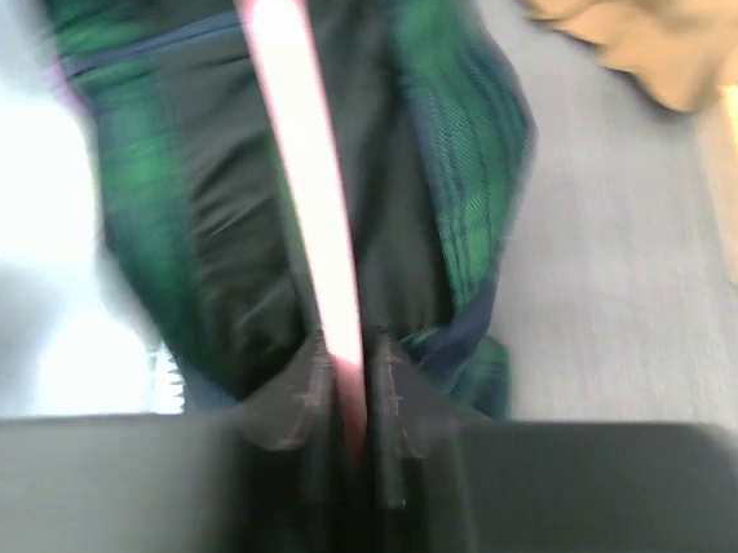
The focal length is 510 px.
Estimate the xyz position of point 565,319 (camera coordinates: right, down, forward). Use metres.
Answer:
(0.171, 0.038, 0.440)

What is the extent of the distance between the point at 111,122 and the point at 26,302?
13.66 inches

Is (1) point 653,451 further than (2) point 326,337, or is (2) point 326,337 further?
(2) point 326,337

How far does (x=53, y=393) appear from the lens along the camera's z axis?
19.85 inches

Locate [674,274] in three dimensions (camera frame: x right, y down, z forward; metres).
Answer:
(0.261, -0.002, 0.430)

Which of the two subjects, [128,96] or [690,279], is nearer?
[128,96]

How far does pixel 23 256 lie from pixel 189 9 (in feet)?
1.287

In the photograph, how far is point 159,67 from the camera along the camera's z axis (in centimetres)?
27.1

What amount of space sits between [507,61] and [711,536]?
50.5 centimetres

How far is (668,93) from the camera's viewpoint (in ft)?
1.346

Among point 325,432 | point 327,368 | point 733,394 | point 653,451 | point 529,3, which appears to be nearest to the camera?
point 653,451

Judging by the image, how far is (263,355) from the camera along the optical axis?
0.760ft

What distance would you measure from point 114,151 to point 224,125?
0.060 meters

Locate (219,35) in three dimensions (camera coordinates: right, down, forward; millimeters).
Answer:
(-80, -128, 268)

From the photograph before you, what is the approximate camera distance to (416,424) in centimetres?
7.9

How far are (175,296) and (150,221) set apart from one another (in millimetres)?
45

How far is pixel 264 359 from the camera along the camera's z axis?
0.757ft

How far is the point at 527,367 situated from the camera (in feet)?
1.445

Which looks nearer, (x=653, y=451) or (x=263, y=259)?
(x=653, y=451)

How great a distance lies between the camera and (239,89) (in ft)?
0.899

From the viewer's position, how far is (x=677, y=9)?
0.419m

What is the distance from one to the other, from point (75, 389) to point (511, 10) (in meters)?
0.562

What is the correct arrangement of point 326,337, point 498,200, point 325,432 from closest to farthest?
point 325,432 < point 326,337 < point 498,200
